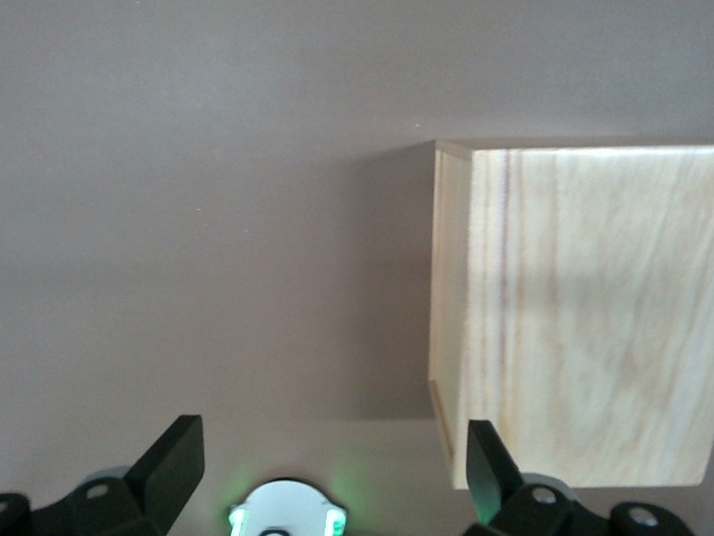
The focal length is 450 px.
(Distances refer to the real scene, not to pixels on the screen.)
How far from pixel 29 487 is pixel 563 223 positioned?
890mm

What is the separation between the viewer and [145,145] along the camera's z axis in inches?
22.28

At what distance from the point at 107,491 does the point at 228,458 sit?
0.666m

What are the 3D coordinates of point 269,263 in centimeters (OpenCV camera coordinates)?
(-11.8, -0.5, 61.0)

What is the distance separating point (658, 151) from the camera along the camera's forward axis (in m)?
0.358

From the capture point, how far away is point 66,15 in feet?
1.716

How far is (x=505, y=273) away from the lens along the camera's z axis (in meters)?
0.390

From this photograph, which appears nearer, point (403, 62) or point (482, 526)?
point (482, 526)

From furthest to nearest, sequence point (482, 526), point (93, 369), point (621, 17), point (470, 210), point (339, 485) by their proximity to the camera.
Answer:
1. point (339, 485)
2. point (93, 369)
3. point (621, 17)
4. point (470, 210)
5. point (482, 526)

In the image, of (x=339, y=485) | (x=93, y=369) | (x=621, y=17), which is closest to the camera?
(x=621, y=17)

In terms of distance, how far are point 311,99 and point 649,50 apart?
0.404 metres

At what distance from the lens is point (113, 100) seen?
1.805ft

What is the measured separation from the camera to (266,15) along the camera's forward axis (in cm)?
51.9

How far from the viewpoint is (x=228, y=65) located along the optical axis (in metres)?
0.536

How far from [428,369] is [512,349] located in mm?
256

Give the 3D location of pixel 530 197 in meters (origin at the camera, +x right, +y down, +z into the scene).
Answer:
(0.143, -0.058, 0.369)

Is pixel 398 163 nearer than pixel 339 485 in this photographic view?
Yes

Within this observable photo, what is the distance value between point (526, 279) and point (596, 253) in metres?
0.062

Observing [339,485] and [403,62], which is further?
[339,485]

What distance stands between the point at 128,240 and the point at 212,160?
0.163 meters

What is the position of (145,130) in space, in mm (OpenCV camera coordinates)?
(-262, -170, 560)

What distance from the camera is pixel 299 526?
668mm

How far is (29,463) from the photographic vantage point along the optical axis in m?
0.719
